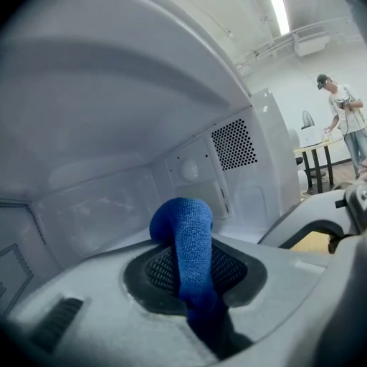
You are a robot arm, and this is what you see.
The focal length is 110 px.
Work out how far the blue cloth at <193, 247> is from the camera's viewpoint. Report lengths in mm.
66 mm
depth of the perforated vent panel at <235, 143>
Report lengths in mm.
122 mm
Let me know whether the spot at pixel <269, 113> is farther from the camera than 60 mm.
yep
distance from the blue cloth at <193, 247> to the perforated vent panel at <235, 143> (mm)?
124 mm
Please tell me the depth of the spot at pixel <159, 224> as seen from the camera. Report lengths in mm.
85 mm
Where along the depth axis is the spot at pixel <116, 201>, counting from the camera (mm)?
230 mm
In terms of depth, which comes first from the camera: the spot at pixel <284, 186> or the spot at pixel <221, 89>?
the spot at pixel <221, 89>
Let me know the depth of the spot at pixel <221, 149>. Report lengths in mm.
136 mm
